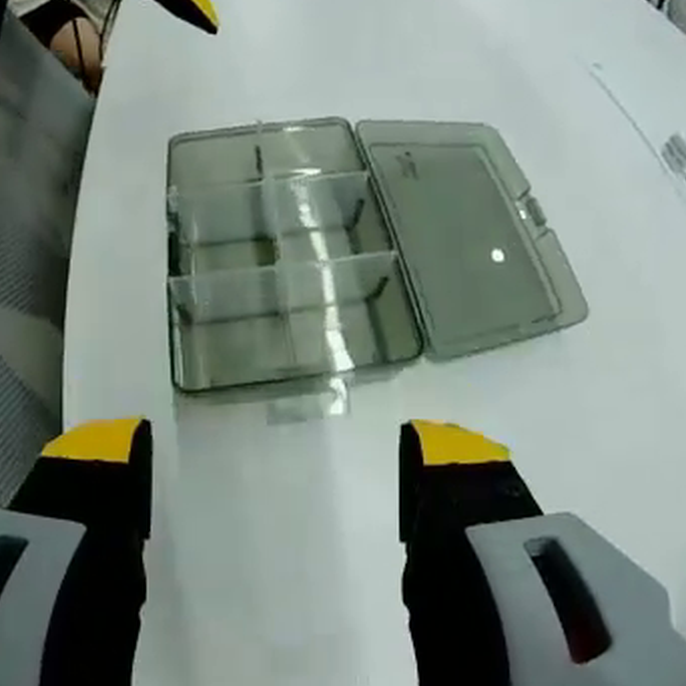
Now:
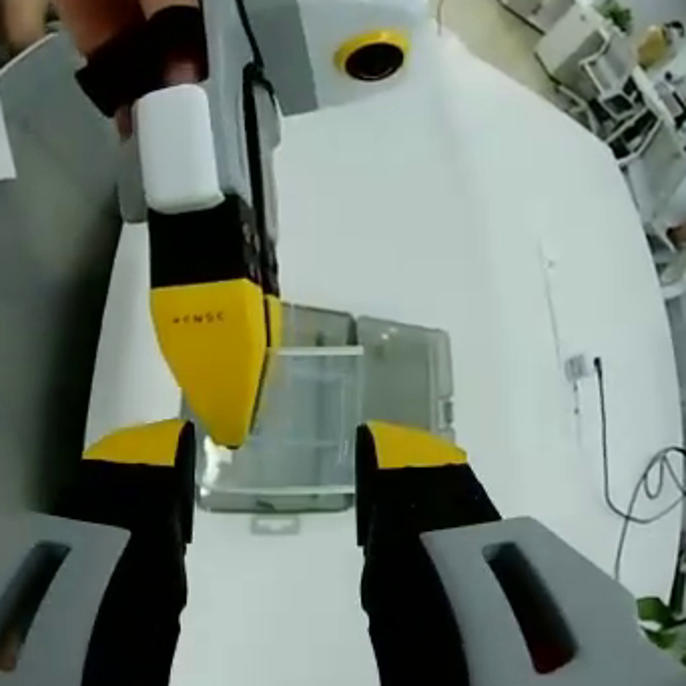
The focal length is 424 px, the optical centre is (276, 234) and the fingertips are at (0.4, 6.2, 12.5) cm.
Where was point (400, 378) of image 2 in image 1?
[447, 187]
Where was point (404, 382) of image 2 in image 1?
[455, 190]
